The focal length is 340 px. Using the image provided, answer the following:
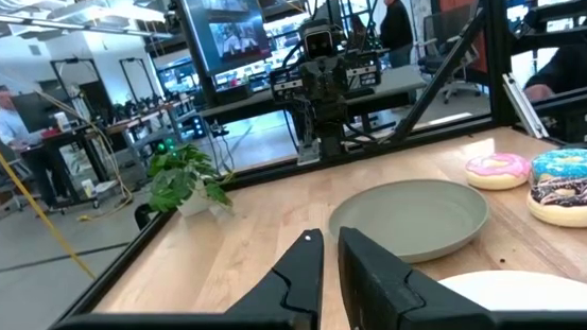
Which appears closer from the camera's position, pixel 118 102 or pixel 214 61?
pixel 214 61

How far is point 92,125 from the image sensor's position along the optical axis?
13.529ft

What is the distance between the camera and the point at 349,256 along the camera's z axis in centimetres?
8.8

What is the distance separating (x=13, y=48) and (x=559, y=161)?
5.647 metres

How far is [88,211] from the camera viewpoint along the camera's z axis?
3.952 metres

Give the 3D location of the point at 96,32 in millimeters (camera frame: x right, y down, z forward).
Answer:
(-2732, -1833, 4780)

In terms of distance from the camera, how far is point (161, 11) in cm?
490.6

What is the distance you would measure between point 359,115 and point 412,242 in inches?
28.48

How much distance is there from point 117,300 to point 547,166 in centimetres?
60.7

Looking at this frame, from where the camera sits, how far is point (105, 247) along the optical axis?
2825 millimetres

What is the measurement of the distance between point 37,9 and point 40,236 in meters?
2.867

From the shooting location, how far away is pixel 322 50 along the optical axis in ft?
1.934

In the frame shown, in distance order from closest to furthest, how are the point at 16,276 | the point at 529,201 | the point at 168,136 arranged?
the point at 529,201 < the point at 16,276 < the point at 168,136

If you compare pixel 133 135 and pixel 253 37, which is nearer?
pixel 253 37

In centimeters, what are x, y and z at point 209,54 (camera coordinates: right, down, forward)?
(-28.9, -37.9, 119.3)

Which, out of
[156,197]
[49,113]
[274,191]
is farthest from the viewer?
[49,113]

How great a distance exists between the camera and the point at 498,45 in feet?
2.232

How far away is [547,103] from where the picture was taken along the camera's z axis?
2.391 feet

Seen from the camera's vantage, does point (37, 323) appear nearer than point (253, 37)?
No

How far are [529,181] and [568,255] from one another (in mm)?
174

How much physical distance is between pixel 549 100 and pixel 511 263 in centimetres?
58.5

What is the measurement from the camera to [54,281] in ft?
7.940

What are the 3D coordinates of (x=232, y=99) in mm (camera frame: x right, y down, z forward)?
(-220, -238, 1258)
